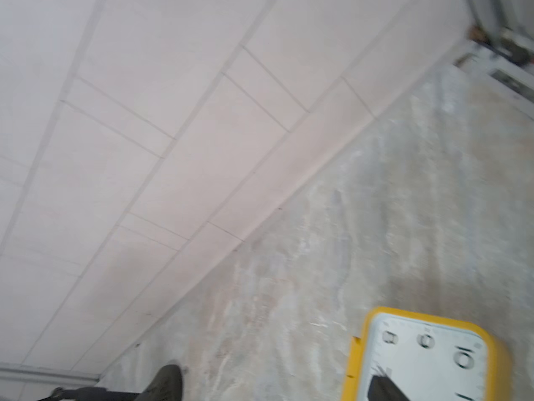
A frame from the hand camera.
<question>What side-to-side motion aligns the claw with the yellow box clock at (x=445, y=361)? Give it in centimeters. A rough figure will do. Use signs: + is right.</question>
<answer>+12</answer>
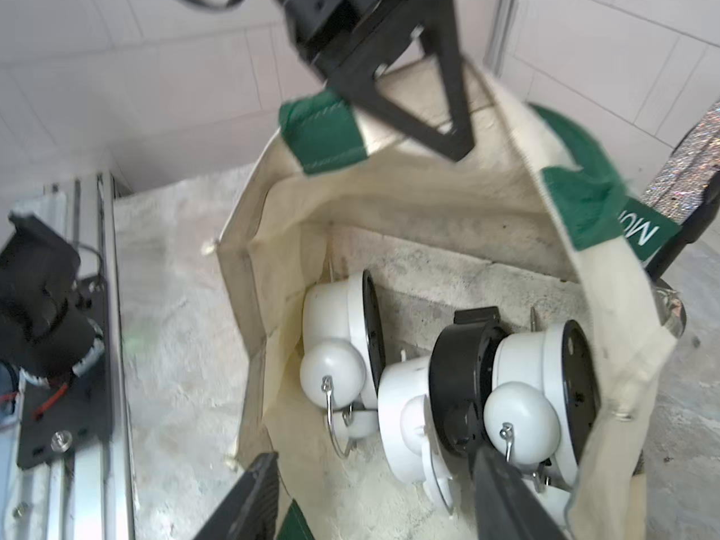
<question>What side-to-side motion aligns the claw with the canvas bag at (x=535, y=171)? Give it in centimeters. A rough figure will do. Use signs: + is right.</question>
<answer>+7</answer>
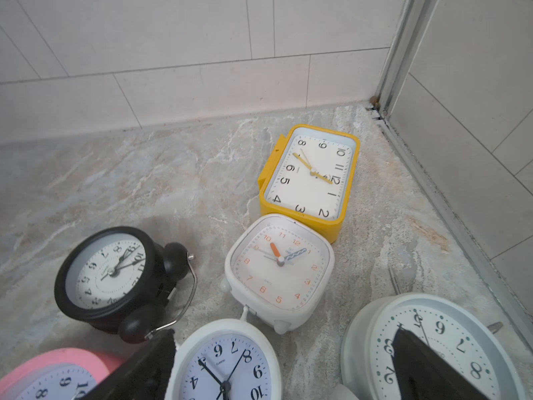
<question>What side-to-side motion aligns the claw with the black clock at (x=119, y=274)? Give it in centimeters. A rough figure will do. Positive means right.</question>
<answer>-15</answer>
